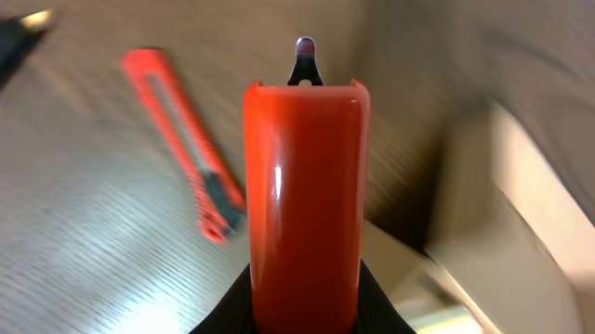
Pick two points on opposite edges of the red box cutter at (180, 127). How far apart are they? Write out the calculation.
Physical size ≈ 14.7 cm
Endpoints: (142, 49), (231, 232)
Apparent size = √((231 - 142)² + (232 - 49)²) = 203 px
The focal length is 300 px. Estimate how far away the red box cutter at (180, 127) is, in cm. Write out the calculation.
Distance from the camera = focal length × physical size / apparent size = 300 × 14.7 / 203 = 21.7 cm
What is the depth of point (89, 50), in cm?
20.7
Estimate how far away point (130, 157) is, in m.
0.219
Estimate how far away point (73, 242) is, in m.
0.219
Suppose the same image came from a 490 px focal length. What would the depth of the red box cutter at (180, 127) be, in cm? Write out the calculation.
Distance from the camera = focal length × physical size / apparent size = 490 × 14.7 / 203 = 35.5 cm
